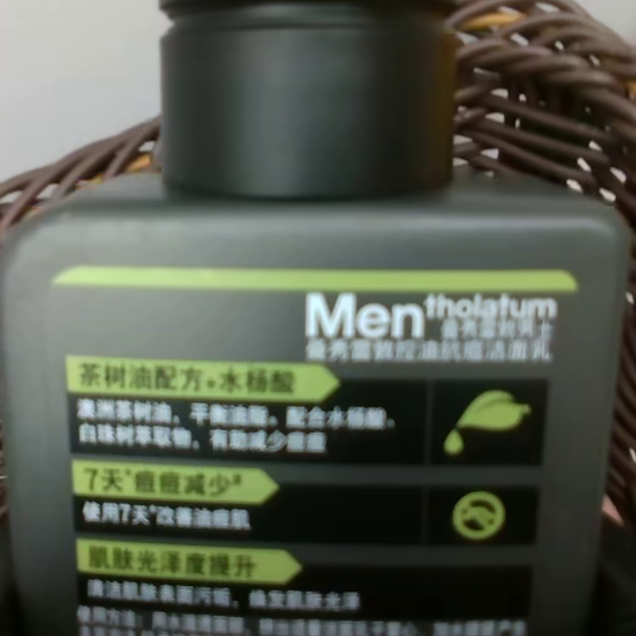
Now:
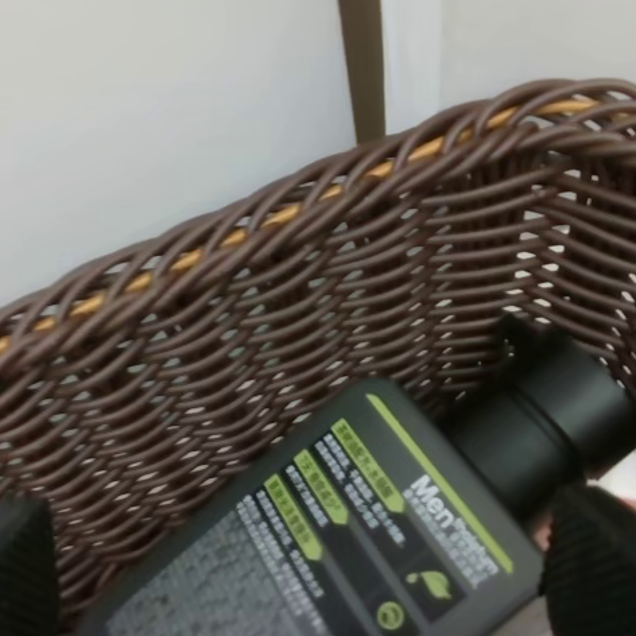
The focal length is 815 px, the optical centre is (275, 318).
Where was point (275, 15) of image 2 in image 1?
out of view
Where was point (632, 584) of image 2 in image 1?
on the gripper
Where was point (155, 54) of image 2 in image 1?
out of view
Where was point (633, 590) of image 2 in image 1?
on the gripper
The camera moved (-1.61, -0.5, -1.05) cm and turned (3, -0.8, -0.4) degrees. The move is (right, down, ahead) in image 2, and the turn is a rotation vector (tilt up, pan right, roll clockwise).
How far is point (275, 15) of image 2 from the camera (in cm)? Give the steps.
In image 1: out of view, so can't triangulate
Estimated depth ≈ 28.5 cm
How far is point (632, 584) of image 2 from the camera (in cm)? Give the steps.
In image 1: it moves with the camera, so can't triangulate
Estimated depth ≈ 9.8 cm
